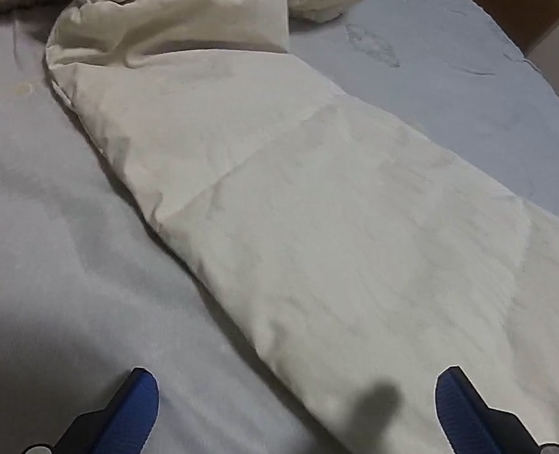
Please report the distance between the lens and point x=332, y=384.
Around 13.7 cm.
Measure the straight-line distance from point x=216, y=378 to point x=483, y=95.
Around 48.6 cm.
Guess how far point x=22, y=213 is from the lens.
Around 13.5 cm.
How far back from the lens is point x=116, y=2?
Around 16.7 cm.
